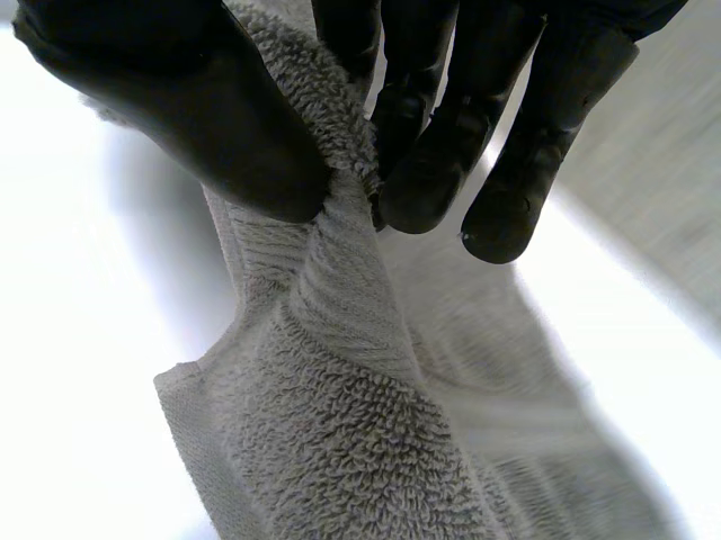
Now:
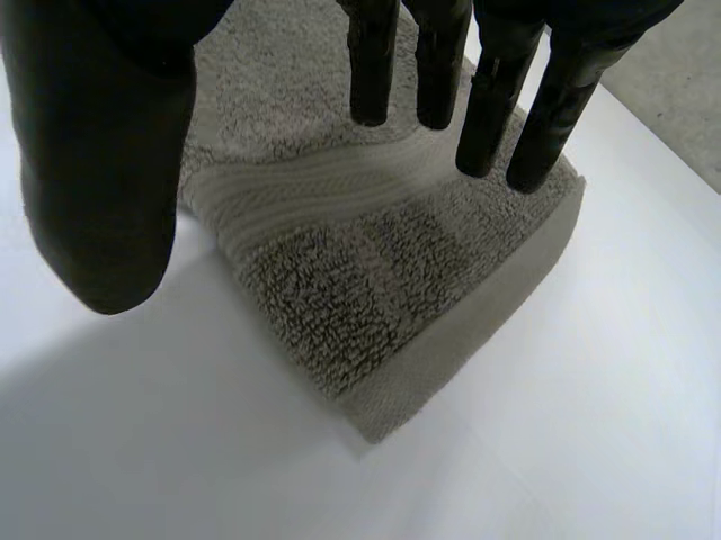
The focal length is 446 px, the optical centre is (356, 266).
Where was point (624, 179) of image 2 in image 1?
out of view
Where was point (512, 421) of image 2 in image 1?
out of view
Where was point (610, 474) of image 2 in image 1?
out of view
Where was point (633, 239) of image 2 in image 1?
out of view
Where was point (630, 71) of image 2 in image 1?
out of view
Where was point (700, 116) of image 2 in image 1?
out of view
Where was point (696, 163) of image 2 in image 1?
out of view
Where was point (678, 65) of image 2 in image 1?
out of view
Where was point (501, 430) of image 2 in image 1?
out of view
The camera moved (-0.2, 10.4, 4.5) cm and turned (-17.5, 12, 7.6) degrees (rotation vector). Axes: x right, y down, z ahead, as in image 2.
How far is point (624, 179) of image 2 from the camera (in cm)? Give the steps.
Same point in image 1: out of view, so can't triangulate
Depth by eye ≈ 40.5 cm
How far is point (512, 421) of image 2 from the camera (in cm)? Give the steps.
Same point in image 1: out of view, so can't triangulate
Depth by eye ≈ 19.8 cm
